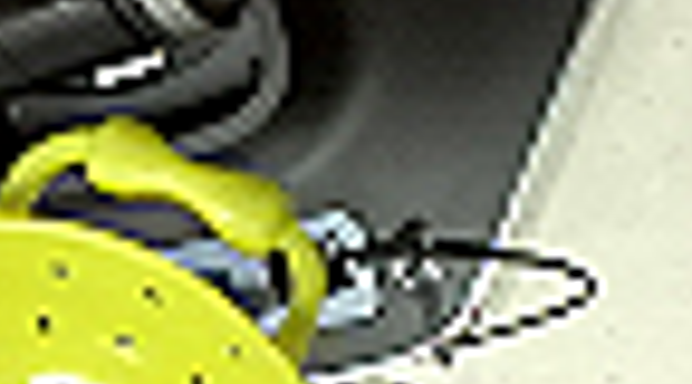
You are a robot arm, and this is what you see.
Calculate the distance from the surface at (677, 283) to the surface at (485, 110).
=> 40.8 centimeters
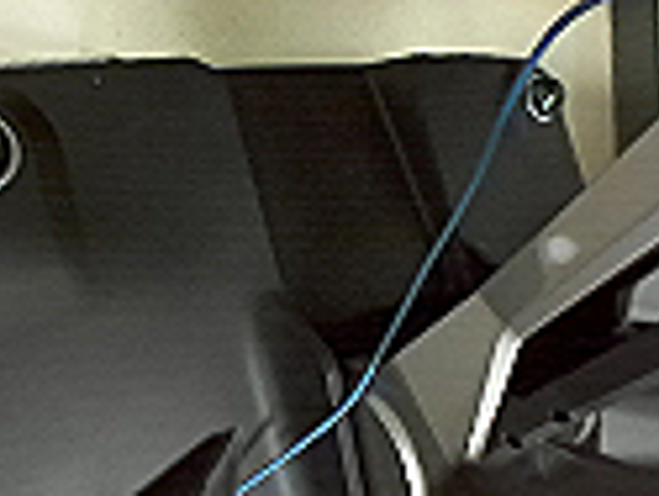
Calculate the distance from the surface at (150, 361) to the surface at (71, 282).
=> 6.9 centimeters
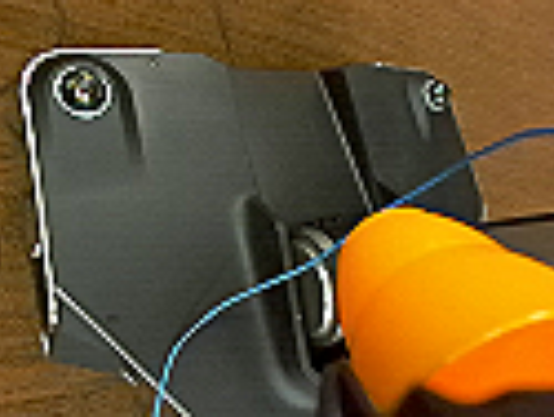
Calculate the distance from the orange bowl @ (472, 317) to the surface at (197, 392).
=> 33.1 centimeters
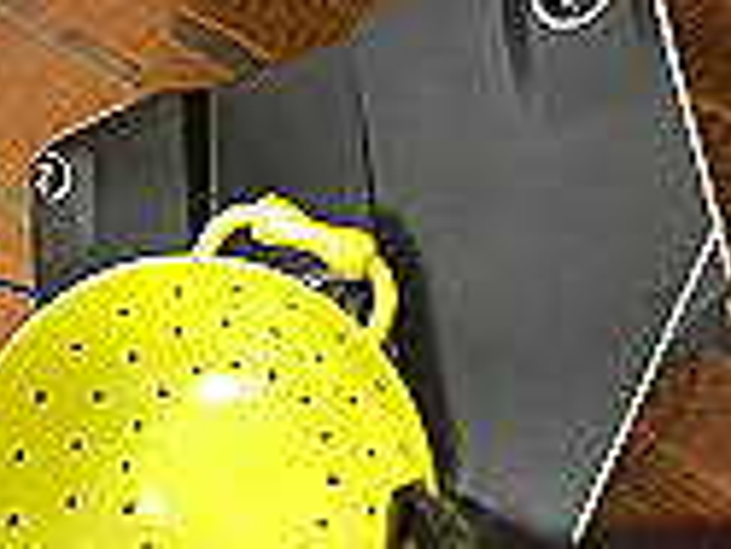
Calculate the distance from the surface at (406, 324) to the surface at (494, 230).
=> 9.7 centimeters
